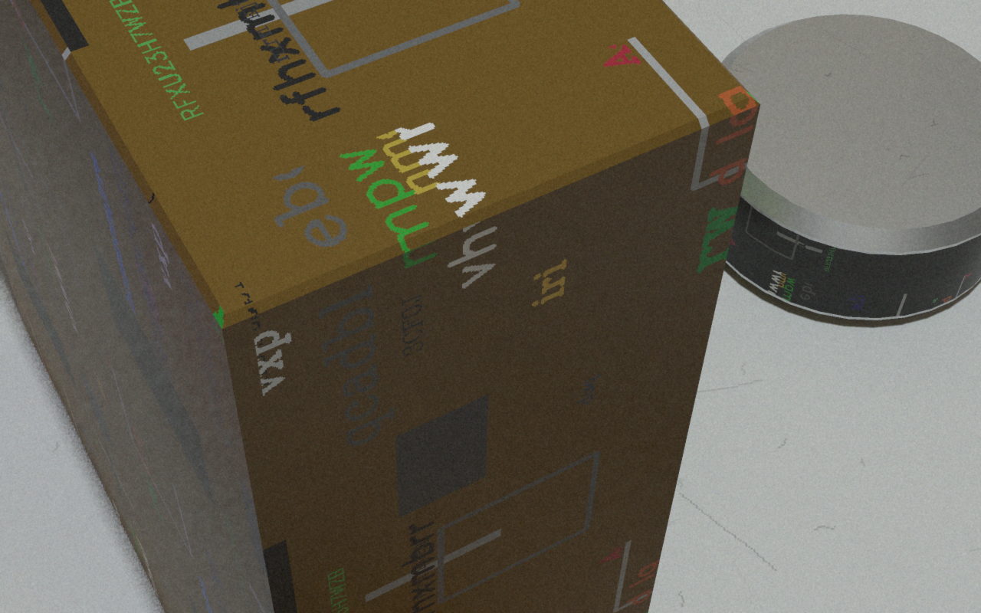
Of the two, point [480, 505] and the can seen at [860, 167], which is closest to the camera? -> point [480, 505]
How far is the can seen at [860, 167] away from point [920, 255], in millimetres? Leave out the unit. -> 27
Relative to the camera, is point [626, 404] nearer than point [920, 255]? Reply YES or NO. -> YES
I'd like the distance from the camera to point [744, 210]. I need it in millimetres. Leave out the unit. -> 395
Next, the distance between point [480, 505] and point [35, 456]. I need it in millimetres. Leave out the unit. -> 211
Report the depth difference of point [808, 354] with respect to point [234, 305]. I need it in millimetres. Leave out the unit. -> 256
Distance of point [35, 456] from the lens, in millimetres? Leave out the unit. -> 377
